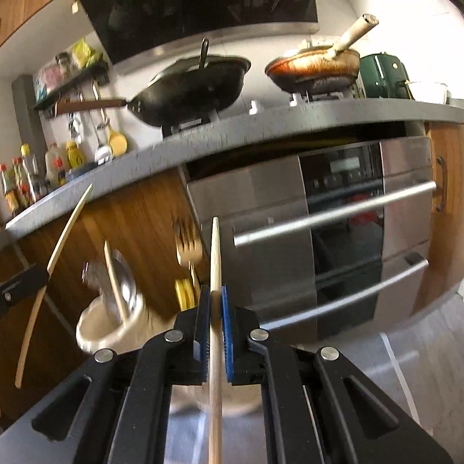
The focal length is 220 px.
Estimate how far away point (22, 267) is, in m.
0.427
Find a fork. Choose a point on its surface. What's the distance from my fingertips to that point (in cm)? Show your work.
Where the fingertips would meet: pixel (215, 300), depth ~ 12.9 cm
Fork: pixel (189, 245), depth ~ 24.1 cm
Forward = object depth - fingertip depth = 24.1 - 12.9 = 11.2 cm
Right of the fingertips ~ -2.8 cm
Down from the fingertips ~ -2.9 cm
Straight-line distance = sqrt(forward**2 + right**2 + down**2) = sqrt(11.2**2 + (-2.8)**2 + (-2.9)**2) = 11.9 cm
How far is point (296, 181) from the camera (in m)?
0.369
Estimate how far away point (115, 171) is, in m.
0.331
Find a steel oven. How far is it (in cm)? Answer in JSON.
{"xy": [324, 234], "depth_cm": 41.2}
